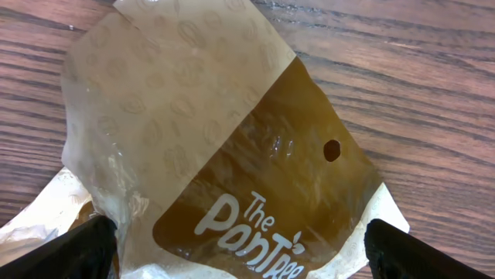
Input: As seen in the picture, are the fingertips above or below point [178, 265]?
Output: Above
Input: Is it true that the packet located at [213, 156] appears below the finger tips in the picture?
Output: No
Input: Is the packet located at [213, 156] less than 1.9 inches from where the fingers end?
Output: Yes
